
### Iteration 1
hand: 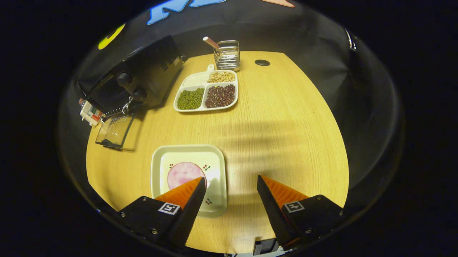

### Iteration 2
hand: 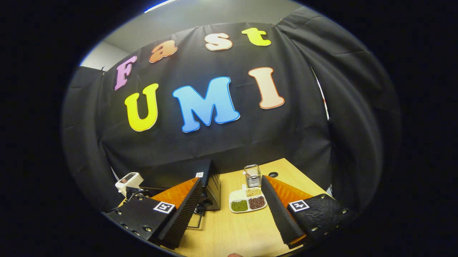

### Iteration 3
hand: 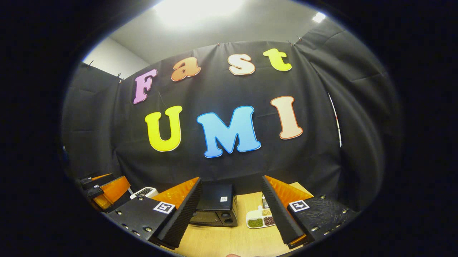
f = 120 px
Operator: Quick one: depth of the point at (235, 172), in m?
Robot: Close to 0.675 metres.
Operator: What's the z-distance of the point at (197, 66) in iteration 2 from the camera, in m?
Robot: Estimated at 0.557 metres.
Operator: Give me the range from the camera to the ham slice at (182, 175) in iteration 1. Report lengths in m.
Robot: The ham slice at (182, 175) in iteration 1 sits about 0.185 metres away.
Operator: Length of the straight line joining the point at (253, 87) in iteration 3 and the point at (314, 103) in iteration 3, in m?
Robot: Looks like 0.430 metres.
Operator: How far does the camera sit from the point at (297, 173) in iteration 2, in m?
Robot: It's 0.531 metres away.
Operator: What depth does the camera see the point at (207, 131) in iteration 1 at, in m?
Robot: It's roughly 0.228 metres from the lens.
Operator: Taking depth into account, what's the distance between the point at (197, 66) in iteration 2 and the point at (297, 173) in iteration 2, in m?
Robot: Around 0.914 metres, point to point.
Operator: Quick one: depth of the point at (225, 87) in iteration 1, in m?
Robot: That's 0.266 metres.
